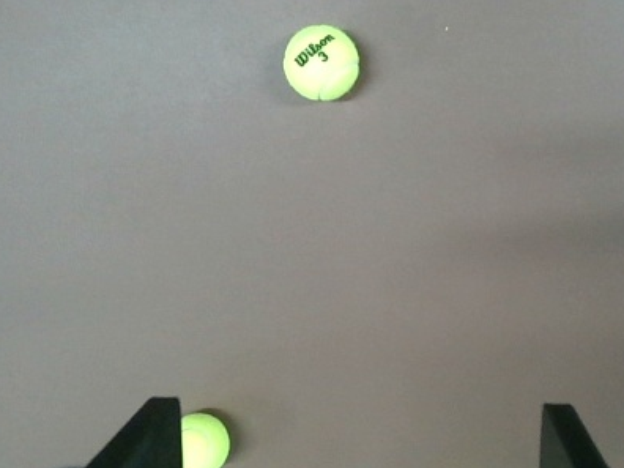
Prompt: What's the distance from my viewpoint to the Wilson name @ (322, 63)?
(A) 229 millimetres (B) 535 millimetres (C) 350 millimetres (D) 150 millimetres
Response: B

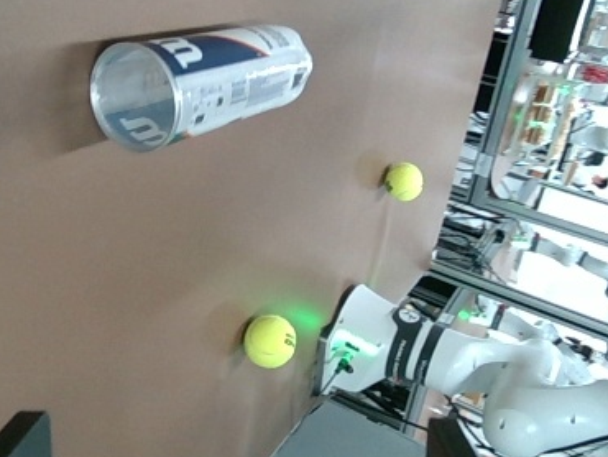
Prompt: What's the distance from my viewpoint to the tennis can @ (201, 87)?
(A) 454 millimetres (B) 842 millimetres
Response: A

